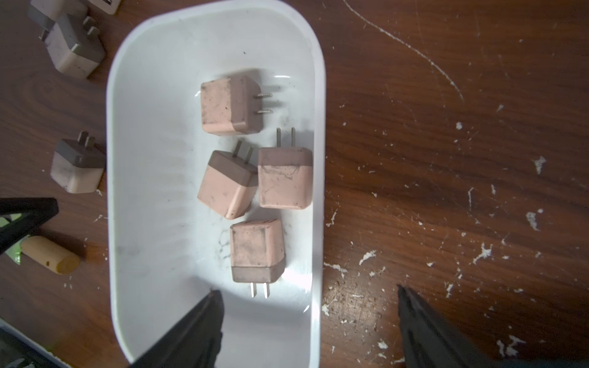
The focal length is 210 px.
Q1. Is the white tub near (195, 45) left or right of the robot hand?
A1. Left, no doubt.

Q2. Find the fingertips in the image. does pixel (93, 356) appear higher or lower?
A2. Pixel (93, 356) is lower in the image.

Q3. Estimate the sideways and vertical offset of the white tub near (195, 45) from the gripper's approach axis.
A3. Go 0.09 meters to the left and 0.11 meters up.

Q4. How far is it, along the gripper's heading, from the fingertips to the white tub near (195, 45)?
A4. Roughly 0.13 meters ahead of the tips.

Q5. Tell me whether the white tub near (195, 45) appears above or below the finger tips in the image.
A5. In the image, the white tub near (195, 45) is above the finger tips.

